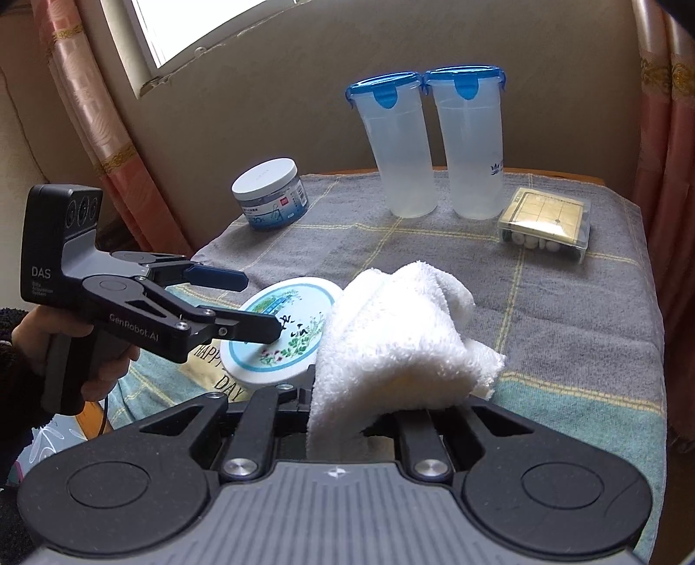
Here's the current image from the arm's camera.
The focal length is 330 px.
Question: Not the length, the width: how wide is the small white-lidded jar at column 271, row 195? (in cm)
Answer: Around 9.4 centimetres across.

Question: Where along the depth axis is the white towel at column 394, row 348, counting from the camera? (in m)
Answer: About 0.083 metres from the camera.

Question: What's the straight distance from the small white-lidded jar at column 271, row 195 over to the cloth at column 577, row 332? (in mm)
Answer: The distance is about 389 millimetres.

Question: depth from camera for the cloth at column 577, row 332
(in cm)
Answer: It's about 19.4 centimetres away.

